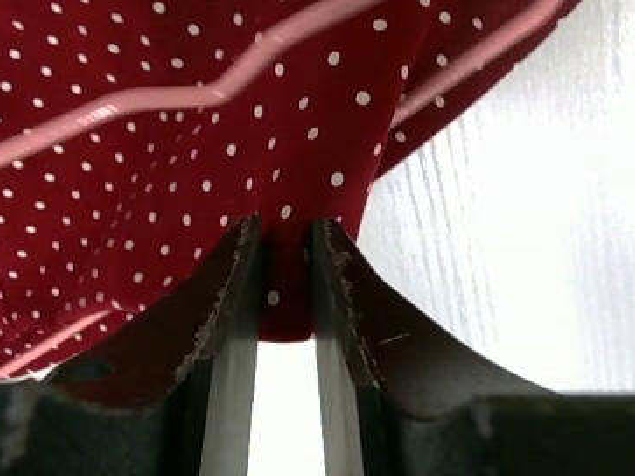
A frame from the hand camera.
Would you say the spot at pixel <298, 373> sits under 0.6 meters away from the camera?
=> yes
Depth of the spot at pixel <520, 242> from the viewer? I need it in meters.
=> 0.238
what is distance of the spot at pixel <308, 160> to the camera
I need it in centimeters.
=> 17.7
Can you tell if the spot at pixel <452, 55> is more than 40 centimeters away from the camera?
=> no
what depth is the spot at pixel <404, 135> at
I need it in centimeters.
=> 22.1
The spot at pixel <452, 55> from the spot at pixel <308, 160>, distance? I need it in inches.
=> 2.4
